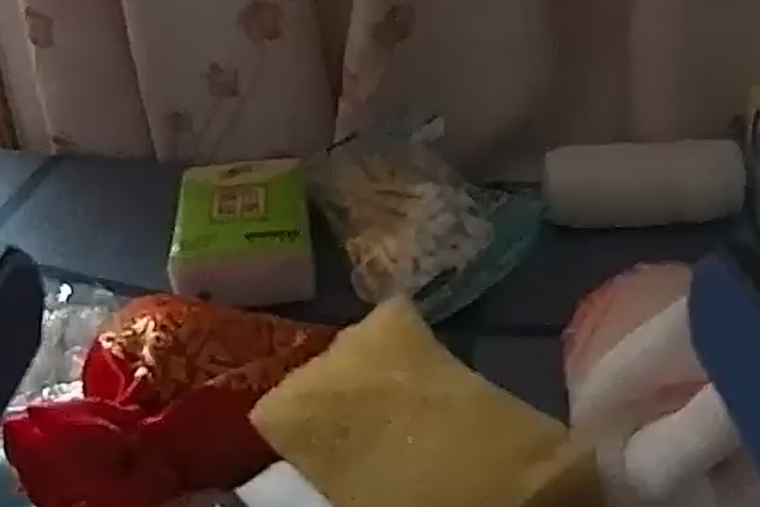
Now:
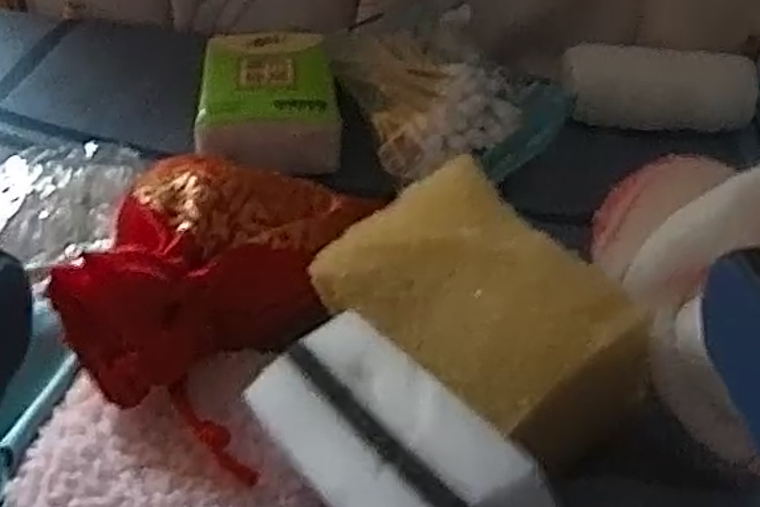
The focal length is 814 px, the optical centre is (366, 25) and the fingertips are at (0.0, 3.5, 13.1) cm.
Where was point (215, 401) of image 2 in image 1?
out of view
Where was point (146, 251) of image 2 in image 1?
[101, 400]
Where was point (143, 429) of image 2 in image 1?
out of view
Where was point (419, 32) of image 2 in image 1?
[389, 152]
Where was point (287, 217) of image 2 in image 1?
[246, 356]
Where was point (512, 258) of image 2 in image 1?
[446, 401]
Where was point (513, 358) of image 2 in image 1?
[447, 504]
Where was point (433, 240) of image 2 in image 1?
[367, 386]
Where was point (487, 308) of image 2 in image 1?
[420, 454]
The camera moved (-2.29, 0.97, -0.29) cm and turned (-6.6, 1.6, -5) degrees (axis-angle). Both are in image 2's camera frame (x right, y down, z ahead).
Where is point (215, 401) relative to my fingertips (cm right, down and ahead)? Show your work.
Same point in image 1: out of view, so can't triangulate
Depth ≈ 15.5 cm
Right of the camera ≈ -3.2 cm
Down from the camera ≈ 7.9 cm
Offset = (right, down, depth) - fingertips = (-3.2, 7.9, 15.5) - (0.0, 3.5, 13.1) = (-3.2, 4.4, 2.4) cm
Between the fingers? no
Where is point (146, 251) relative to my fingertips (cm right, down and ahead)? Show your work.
Same point in image 1: (101, 400)
Lens distortion: too large to triangulate
Depth ≈ 18.9 cm
Right of the camera ≈ -5.4 cm
Down from the camera ≈ 5.5 cm
Offset = (right, down, depth) - fingertips = (-5.4, 5.5, 18.9) - (0.0, 3.5, 13.1) = (-5.4, 2.0, 5.8) cm
Between the fingers? no
